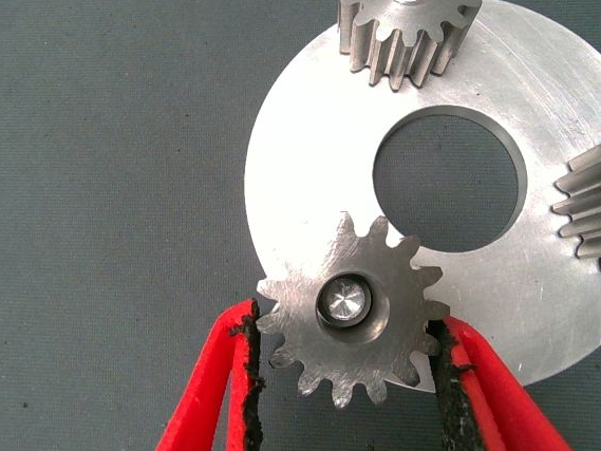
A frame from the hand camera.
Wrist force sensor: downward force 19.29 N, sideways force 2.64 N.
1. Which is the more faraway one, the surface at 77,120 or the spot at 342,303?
The surface at 77,120.
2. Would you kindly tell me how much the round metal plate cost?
Sorry, the photo can't show that.
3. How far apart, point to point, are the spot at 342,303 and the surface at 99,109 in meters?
Approximately 0.121 meters.
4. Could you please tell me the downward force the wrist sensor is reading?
The wrist sensor reads a downward force of 19.29 N.
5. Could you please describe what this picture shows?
Red gripper fingers with black pads are around a metal gear at the edge of a round silver plate, which has more gears on it and lies on a dark grey-green surface.
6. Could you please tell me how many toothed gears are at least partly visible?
Three gears
